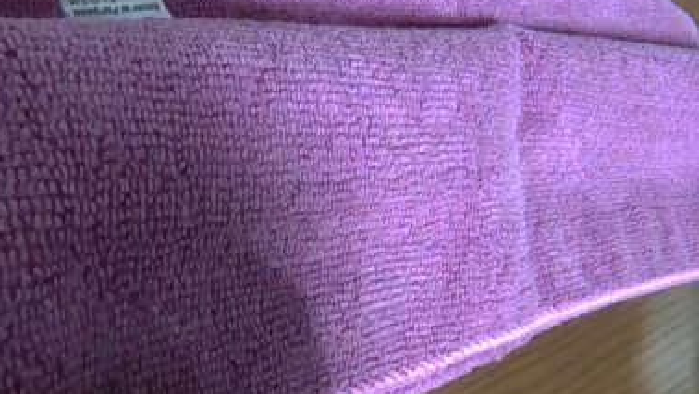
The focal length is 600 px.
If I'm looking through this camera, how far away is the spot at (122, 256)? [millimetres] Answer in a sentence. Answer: The estimated depth of the spot at (122, 256) from the camera is 87 millimetres.
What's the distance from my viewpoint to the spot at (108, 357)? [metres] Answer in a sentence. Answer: Looking through the camera, the spot at (108, 357) is about 0.084 metres away.
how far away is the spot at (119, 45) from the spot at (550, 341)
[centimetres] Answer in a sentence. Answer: The estimated distance from the spot at (119, 45) to the spot at (550, 341) is 15.7 centimetres.
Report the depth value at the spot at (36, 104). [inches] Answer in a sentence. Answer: The camera is separated from the spot at (36, 104) by 3.2 inches.
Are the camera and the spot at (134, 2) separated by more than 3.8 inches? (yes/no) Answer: Yes
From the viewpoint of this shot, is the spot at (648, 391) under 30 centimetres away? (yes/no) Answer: Yes
